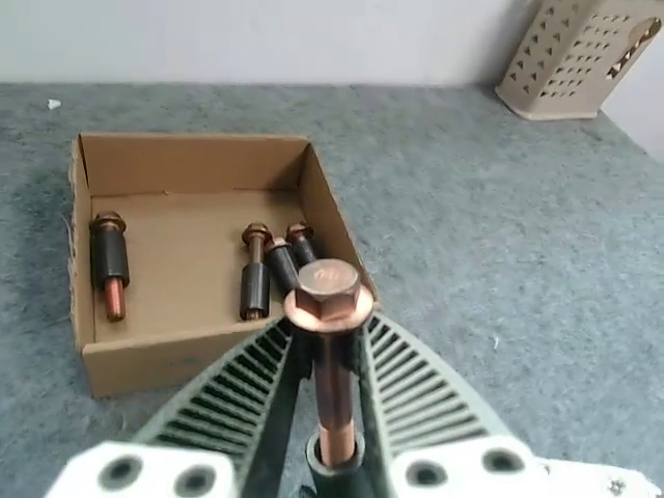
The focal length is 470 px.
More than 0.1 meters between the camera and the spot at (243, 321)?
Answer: yes
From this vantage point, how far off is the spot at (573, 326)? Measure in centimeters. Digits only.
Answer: 36.8
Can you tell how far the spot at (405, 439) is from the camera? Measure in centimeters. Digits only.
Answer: 8.3
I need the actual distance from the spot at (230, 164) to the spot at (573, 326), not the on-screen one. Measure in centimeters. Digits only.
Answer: 29.0
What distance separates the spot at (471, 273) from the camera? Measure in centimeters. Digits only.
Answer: 37.5
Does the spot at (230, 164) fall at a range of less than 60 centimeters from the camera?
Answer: yes
